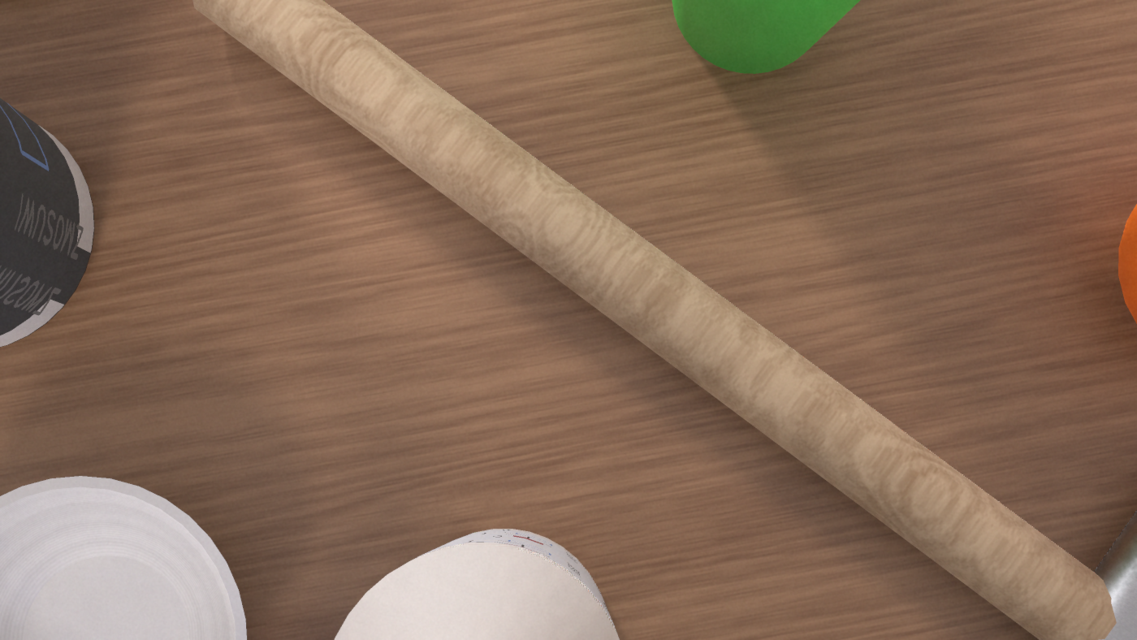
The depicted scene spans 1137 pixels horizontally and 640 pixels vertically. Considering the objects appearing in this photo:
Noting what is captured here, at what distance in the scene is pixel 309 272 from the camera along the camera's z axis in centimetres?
43.3

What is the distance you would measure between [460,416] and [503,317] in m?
0.03

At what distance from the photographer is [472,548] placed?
0.29 meters

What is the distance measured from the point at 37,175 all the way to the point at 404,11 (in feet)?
0.40

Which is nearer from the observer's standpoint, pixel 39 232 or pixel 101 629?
pixel 39 232

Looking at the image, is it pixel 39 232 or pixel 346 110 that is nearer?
pixel 39 232

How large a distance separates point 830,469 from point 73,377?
0.22 metres

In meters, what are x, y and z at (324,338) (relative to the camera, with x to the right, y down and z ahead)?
(-0.073, 0.005, 0.431)

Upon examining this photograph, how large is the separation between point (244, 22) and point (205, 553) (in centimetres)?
15.3

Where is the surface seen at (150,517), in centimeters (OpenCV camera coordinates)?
(-11.8, 5.6, 40.5)

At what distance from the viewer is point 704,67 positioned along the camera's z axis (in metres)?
0.44

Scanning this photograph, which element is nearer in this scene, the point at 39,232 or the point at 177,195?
the point at 39,232

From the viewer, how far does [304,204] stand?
43.6 centimetres

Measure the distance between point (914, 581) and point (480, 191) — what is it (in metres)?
0.17

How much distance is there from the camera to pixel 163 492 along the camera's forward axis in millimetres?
425

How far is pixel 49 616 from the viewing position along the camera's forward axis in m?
0.42

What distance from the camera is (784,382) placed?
1.328 feet

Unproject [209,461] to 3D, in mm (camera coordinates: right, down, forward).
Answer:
(-106, 42, 426)

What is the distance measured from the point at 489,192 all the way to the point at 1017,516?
0.578 feet

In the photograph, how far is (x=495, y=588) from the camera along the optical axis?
0.897 feet

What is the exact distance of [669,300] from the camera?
1.336 ft
